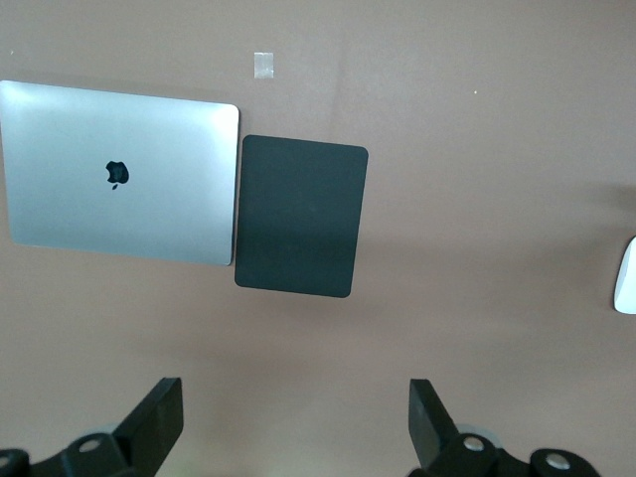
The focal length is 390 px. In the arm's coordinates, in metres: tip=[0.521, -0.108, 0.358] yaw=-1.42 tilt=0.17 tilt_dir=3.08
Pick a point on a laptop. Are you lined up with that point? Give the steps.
Laptop: at (119, 173)
Going straight down, the gripper lands at: (322, 220)
Offset right in the image ≈ -0.262 m
Offset up in the image ≈ 0.068 m
Image right, in the arm's axes = (cos(yaw), sin(yaw)) = (cos(-1.42), sin(-1.42)) = (0.150, -0.989)
Image up, in the arm's axes = (-sin(yaw), cos(yaw)) = (0.989, 0.150)
Move = offset right × image right + offset up × image up = -0.262 × (0.150, -0.989) + 0.068 × (0.989, 0.150) = (0.028, 0.269) m
Target = tip + move = (0.521, -0.108) + (0.028, 0.269) = (0.549, 0.161) m
Distance to move = √(0.028² + 0.269²) = 0.270 m
Lined up (within 0.02 m)? 0.270 ≥ 0.02, so no
